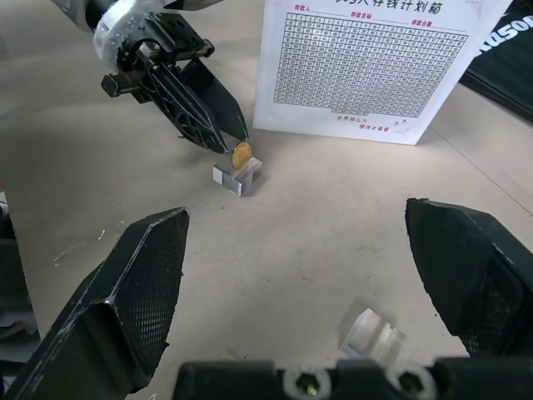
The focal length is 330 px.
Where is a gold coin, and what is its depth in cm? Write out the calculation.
Pixel: (241, 153)
Opposite edges: (232, 163), (250, 145)
Apparent size = √((250 − 232)² + (163 − 145)²) = 25 px
Actual size ≈ 2.2 cm
Distance from the camera = focal length × actual size / apparent size = 330 × 2.2 / 25 = 29.0 cm
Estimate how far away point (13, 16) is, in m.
0.384
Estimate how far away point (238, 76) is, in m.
0.367
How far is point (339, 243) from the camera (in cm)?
26.4
